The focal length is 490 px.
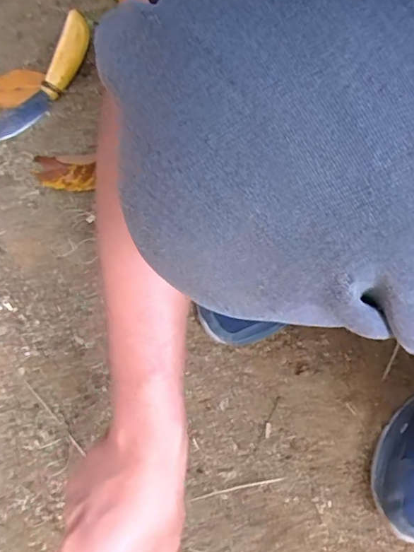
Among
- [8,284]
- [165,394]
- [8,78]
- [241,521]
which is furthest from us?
[8,78]

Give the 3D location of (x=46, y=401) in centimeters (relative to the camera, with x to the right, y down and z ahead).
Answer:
(-17.3, 13.5, 54.2)

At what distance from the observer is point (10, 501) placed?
518mm

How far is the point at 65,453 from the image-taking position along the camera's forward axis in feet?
1.729

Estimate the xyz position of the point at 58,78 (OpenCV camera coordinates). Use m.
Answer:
(-0.189, -0.253, 0.621)

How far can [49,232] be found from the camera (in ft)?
1.911

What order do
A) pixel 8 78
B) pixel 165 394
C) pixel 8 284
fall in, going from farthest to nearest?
pixel 8 78
pixel 8 284
pixel 165 394

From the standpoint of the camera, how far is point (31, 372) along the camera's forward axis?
551 mm

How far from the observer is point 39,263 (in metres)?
0.576

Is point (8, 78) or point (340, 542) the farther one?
point (8, 78)

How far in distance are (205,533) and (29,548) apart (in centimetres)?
17.6

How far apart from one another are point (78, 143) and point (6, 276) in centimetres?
18.6

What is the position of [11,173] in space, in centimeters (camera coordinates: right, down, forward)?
(-24.0, -12.6, 60.3)

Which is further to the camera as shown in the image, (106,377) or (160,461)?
(106,377)

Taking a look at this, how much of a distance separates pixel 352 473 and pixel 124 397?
1.015 ft

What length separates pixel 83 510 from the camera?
0.349 meters

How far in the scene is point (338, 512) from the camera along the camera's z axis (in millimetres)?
523

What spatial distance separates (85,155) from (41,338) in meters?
0.223

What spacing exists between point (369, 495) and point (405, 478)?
55mm

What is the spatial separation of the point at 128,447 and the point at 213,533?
232mm

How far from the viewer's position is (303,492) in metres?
0.524

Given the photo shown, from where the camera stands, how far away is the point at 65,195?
1.920 feet
